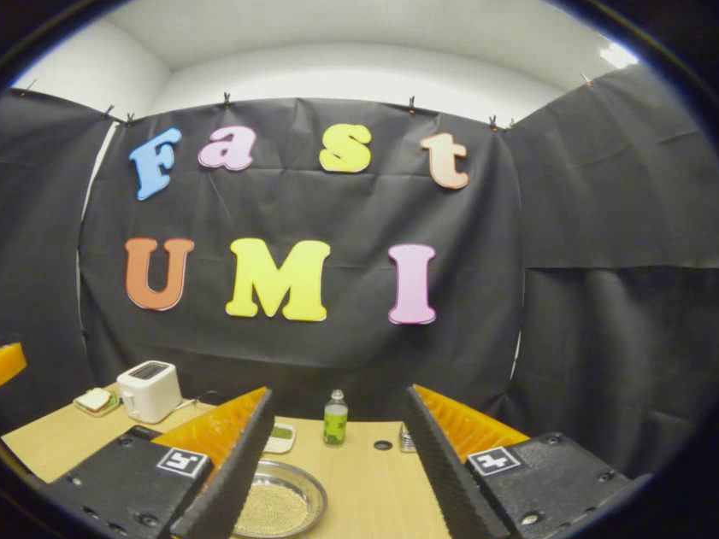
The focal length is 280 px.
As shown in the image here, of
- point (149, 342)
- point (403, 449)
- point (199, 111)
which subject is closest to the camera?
point (403, 449)

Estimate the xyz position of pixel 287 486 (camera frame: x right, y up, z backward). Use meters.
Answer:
(-0.149, -0.555, -0.416)

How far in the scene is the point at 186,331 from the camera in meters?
0.829

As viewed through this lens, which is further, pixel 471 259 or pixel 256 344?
pixel 471 259

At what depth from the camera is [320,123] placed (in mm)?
1012

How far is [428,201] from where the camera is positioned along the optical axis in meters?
1.003

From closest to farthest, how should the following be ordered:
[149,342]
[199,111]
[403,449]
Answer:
[403,449], [149,342], [199,111]

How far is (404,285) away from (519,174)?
787mm

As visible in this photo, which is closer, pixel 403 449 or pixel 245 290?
pixel 403 449

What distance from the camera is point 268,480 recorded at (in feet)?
1.389

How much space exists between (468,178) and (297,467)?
125.1 cm

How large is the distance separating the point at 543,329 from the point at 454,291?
38.4cm

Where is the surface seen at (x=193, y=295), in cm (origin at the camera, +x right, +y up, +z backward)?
(-59.4, -9.8, -85.0)

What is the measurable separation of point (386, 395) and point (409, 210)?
776 mm

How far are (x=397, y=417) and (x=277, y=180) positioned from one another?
111.8 centimetres

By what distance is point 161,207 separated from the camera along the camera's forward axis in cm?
84.9

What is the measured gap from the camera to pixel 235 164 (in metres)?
0.951

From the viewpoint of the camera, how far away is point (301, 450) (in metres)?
0.576

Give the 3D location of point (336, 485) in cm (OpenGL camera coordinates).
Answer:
(-3.9, -56.3, -44.2)

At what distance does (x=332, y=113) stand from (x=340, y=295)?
0.891 m

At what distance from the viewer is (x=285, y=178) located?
0.968 metres

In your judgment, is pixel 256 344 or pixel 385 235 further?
pixel 385 235

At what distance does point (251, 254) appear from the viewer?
0.928 metres
